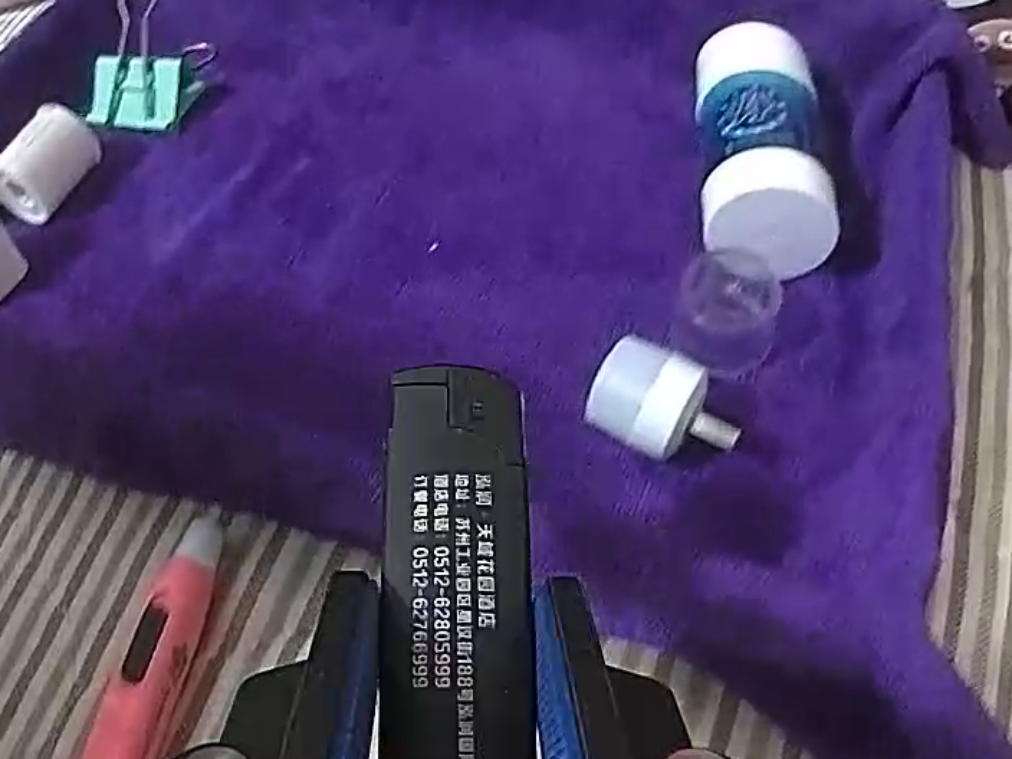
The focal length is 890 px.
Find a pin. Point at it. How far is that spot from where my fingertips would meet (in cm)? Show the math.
Where the fingertips would meet: at (463, 619), depth: about 12.9 cm
Pin: at (651, 400), depth: about 18.8 cm
Forward = object depth - fingertip depth = 18.8 - 12.9 = 5.9 cm
Right of the fingertips: about 4.1 cm
Down from the fingertips: about -3.1 cm
Total distance = sqrt(forward^2 + right^2 + down^2) = sqrt(5.9^2 + 4.1^2 + (-3.1)^2) = 7.8 cm
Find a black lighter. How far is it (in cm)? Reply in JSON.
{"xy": [457, 637], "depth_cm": 11.5}
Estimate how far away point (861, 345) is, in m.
0.208
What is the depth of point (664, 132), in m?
0.265
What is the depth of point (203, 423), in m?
0.184
